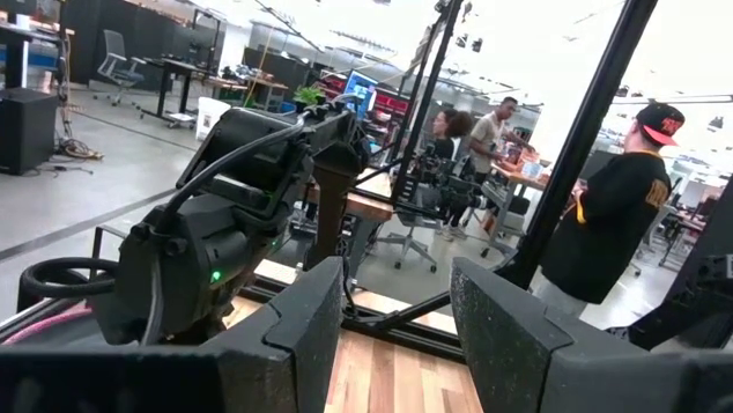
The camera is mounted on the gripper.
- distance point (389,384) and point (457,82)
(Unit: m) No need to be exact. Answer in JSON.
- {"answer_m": 5.1}
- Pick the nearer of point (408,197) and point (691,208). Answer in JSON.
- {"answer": "point (408,197)"}
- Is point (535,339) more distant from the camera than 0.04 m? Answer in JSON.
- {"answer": true}
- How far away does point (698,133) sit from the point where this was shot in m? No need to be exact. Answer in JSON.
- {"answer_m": 4.5}
